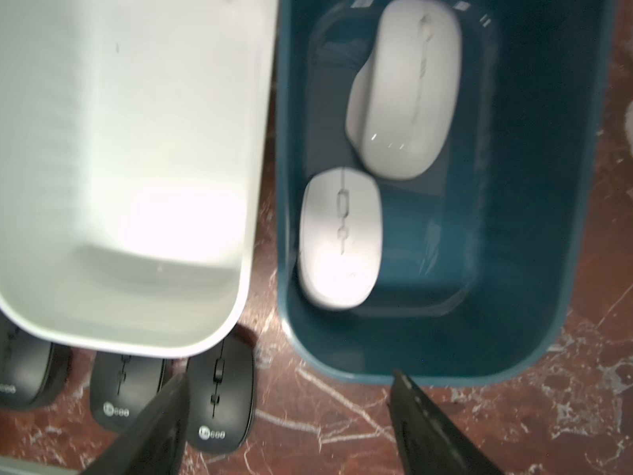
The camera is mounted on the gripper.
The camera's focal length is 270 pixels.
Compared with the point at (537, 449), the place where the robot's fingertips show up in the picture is higher.
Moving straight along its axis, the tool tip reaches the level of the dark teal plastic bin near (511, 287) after 0.08 m.
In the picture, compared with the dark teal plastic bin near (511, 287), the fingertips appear lower.
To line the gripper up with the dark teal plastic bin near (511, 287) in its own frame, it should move 0.15 m to the right and 0.02 m down.
